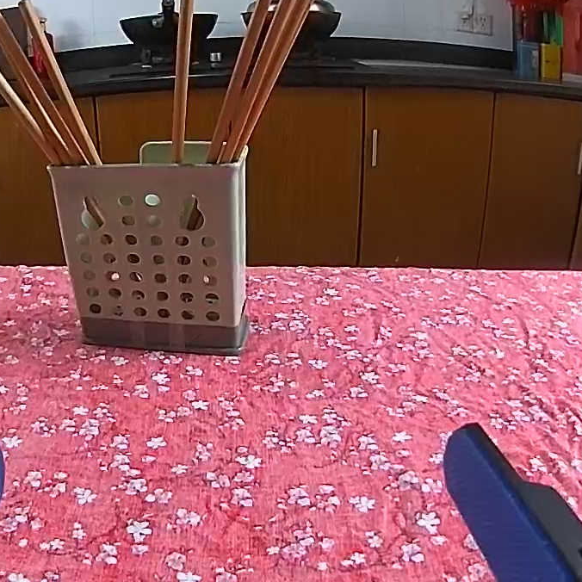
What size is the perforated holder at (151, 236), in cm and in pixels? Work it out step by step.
Physical size ≈ 14.9 cm
Edges: (147, 143), (151, 349)
Size in pixels = sqrt((151 - 147)^2 + (349 - 143)^2) = 206 px
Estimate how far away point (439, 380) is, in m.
0.340
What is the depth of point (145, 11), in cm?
174.1
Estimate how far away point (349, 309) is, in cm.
43.5
